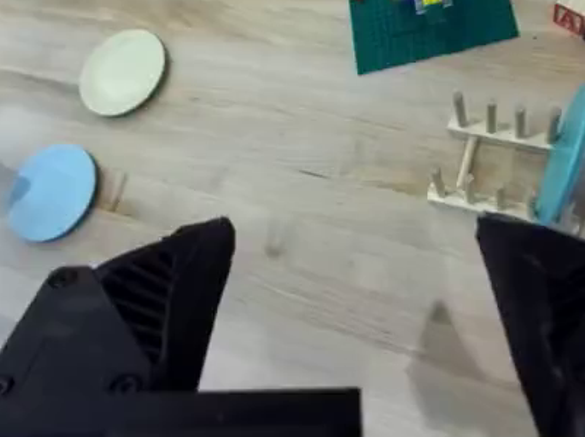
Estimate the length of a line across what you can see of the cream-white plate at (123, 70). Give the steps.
True span ≈ 11.6 cm
Edge pixels: (87, 108), (158, 38)
Span in the image = √((158 - 87)² + (108 - 38)²) = 100 px
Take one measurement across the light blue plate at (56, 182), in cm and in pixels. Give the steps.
True span ≈ 11.5 cm
Edge pixels: (36, 241), (68, 144)
Span in the image = √((68 - 36)² + (241 - 144)²) = 102 px
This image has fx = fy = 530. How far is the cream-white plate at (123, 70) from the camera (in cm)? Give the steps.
Distance = focal length · true span / span in the image = 530 · 11.6 / 100 = 61.5 cm
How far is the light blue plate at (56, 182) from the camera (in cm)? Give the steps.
Distance = focal length · true span / span in the image = 530 · 11.5 / 102 = 59.8 cm
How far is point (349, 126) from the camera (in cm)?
52.6
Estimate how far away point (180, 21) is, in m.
0.638
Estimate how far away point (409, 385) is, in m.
0.432
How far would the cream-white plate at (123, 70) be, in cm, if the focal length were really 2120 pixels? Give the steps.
Distance = focal length · true span / span in the image = 2120 · 11.6 / 100 = 245.9 cm
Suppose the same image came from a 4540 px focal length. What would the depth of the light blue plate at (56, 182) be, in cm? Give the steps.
Distance = focal length · true span / span in the image = 4540 · 11.5 / 102 = 511.9 cm
